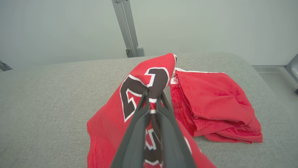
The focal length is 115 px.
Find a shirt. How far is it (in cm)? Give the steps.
Position in the image: (216, 93)
Opposite edges: (172, 102), (254, 110)
Span in pixels = sqrt((254 - 172)^2 + (110 - 102)^2) = 82 px
True span ≈ 15.0 cm
Depth = focal length * true span / span in pixels = 115 * 15.0 / 82 = 21.0 cm
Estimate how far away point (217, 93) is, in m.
0.23
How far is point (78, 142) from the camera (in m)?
0.23
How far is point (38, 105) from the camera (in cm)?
29.6
